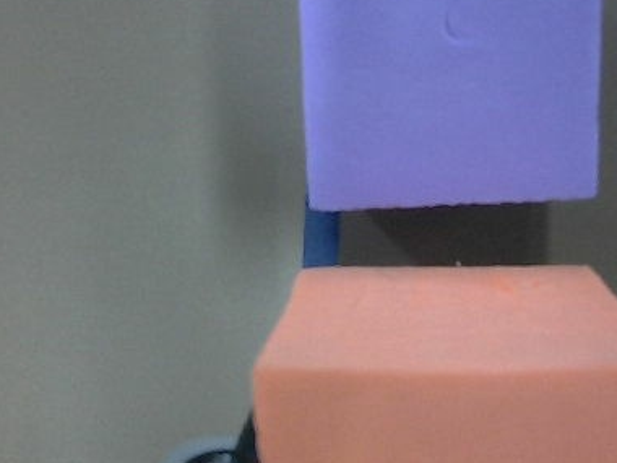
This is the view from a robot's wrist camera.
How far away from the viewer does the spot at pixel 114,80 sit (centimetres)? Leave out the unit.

21.6

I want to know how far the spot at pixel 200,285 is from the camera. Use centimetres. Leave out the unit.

22.4

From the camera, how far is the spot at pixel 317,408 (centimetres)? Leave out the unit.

10.8

